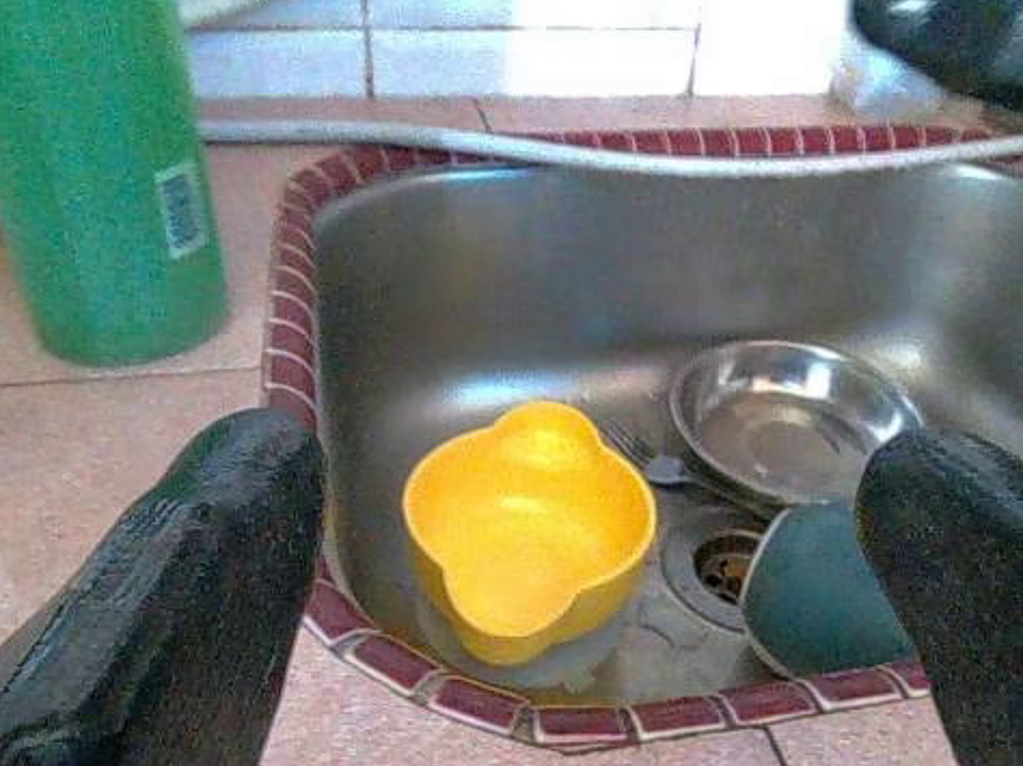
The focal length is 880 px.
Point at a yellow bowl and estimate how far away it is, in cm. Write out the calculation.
Position in the image: (523, 523)
Edges: (480, 429), (587, 644)
Size in pixels = √((587 - 480)² + (644 - 429)²) = 240 px
Real size ≈ 10.8 cm
Distance from the camera = focal length × real size / size in pixels = 880 × 10.8 / 240 = 39.6 cm
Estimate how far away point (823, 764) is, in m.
0.165
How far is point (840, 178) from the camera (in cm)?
46.9
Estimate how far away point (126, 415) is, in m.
0.241
